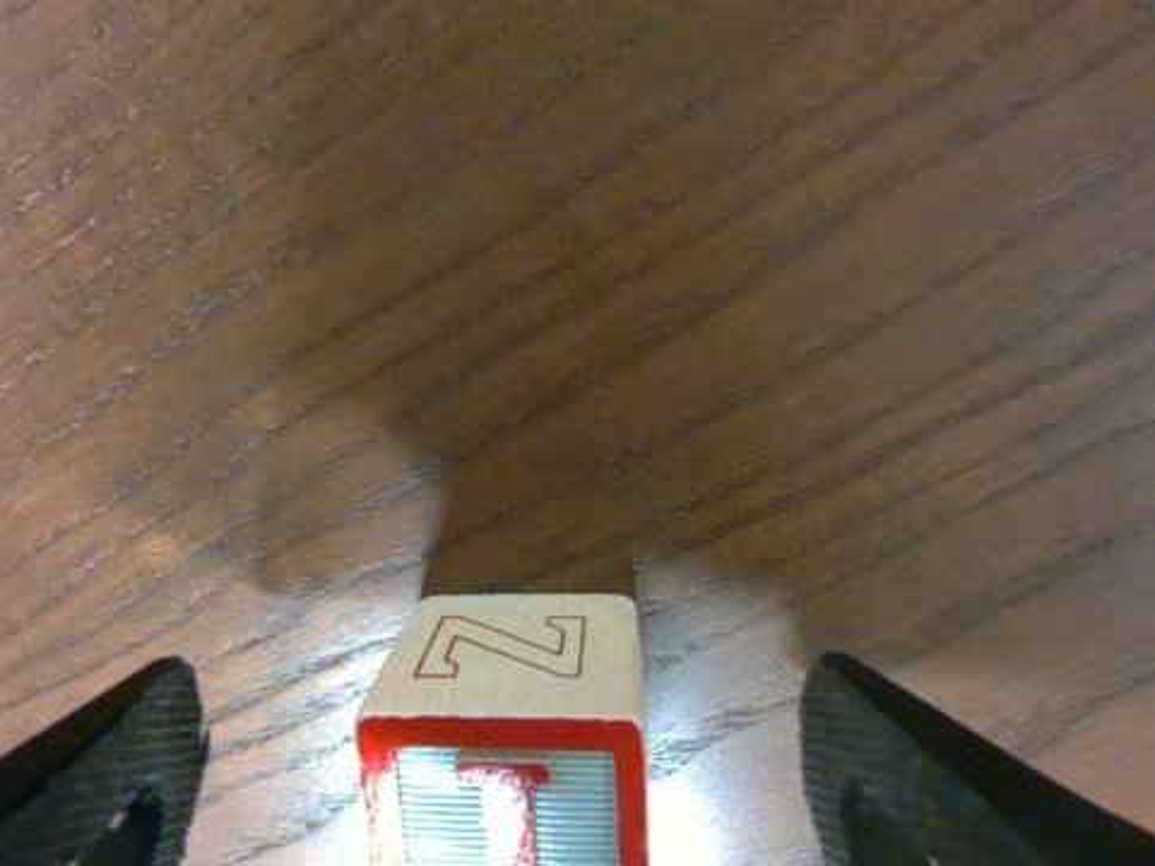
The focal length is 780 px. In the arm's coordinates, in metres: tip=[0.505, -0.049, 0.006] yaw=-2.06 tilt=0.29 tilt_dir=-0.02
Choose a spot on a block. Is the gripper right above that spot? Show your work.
Block: at (501, 713)
Where the gripper would land: (489, 716)
Offset right in the picture ≈ 0.003 m
Offset up in the picture ≈ 0.009 m
Picture right, in the arm's axes = (cos(yaw), sin(yaw)) = (cos(-2.06), sin(-2.06)) = (-0.470, -0.883)
Picture up, in the arm's axes = (-sin(yaw), cos(yaw)) = (0.883, -0.470)
Move = offset right × picture right + offset up × picture up = 0.003 × (-0.470, -0.883) + 0.009 × (0.883, -0.470) = (0.007, -0.007) m
Goal = tip + move = (0.505, -0.049) + (0.007, -0.007) = (0.512, -0.056) m
Distance to move = √(0.007² + (-0.007)²) = 0.010 m
Lined up (within 0.02 m)? 0.010 < 0.02, so yes
